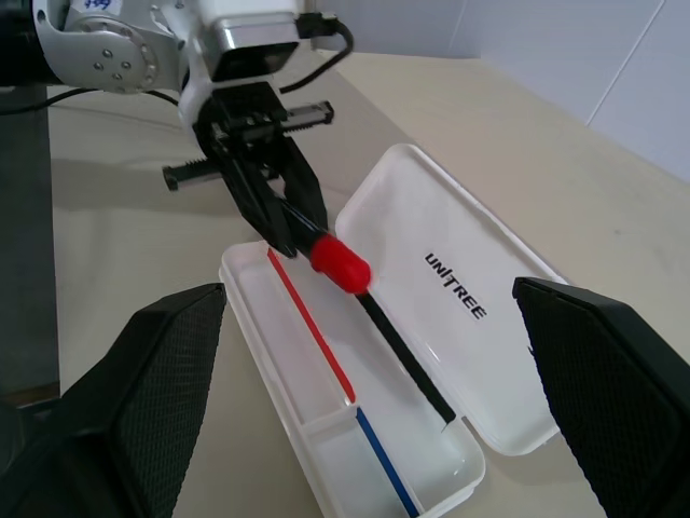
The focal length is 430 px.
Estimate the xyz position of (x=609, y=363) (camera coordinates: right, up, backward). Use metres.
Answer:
(0.043, -0.017, -0.068)

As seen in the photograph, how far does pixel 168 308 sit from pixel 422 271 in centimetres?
22.9

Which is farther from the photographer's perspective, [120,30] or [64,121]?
[64,121]

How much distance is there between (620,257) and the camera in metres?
0.447

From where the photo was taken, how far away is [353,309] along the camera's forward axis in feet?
1.000

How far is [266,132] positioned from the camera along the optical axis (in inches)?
9.89

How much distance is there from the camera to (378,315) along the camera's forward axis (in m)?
0.287

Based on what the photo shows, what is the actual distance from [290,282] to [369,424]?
114 mm

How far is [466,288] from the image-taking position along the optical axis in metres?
0.266

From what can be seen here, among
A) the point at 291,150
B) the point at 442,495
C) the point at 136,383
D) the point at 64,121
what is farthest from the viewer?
the point at 64,121

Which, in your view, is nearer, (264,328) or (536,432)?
(536,432)

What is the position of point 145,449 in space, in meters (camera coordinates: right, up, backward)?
(-0.028, -0.028, -0.061)

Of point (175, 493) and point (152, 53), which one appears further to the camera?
point (152, 53)

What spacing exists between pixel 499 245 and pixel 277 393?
0.514ft

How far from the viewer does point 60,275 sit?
0.930 ft

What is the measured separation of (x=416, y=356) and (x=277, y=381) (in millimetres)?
92

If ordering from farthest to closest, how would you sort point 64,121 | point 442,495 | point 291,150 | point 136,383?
point 64,121
point 291,150
point 442,495
point 136,383

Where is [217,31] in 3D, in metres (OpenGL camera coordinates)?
(-0.056, 0.105, -0.197)

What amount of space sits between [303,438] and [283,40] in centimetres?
20.5

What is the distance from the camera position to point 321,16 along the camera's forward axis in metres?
0.234

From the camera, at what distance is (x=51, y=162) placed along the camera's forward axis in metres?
0.370

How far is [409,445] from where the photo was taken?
9.34 inches

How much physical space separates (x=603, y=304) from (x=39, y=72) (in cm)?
34.8
